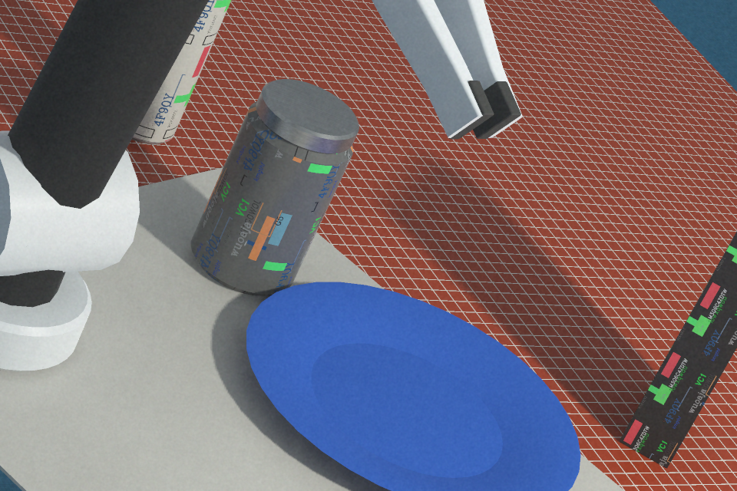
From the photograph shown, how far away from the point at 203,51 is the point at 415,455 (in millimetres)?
362

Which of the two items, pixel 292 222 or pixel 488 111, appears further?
pixel 292 222

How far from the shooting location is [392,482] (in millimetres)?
1621

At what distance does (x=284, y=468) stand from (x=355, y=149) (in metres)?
0.456

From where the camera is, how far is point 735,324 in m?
1.742

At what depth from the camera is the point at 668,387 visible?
1776 millimetres

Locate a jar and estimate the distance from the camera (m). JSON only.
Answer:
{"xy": [275, 187], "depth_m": 1.717}

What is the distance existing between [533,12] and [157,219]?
68.2cm

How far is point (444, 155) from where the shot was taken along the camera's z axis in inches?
81.35

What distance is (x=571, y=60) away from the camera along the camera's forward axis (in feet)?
7.629

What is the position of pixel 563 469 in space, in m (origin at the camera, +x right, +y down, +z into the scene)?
(0.130, 0.149, 1.711)

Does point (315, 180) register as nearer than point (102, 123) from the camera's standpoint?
No

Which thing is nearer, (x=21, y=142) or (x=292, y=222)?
(x=21, y=142)

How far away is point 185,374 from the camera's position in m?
1.656

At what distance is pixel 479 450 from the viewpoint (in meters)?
1.712

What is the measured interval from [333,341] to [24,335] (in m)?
0.262

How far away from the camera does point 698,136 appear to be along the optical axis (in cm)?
229.8

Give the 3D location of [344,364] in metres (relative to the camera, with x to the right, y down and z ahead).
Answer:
(-0.016, 0.080, 1.734)
